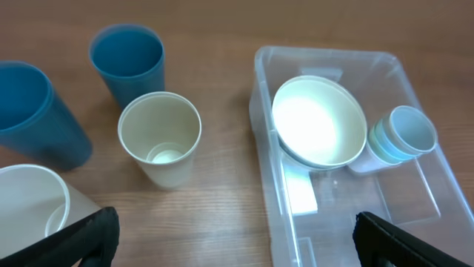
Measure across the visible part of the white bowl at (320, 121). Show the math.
Physical size ≈ 16.6 cm
Opposite edges: (303, 75), (336, 166)
Size in the image = √((336 - 303)² + (166 - 75)²) = 97 px
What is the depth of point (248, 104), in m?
0.50
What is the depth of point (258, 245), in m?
0.39
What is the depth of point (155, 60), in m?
0.34
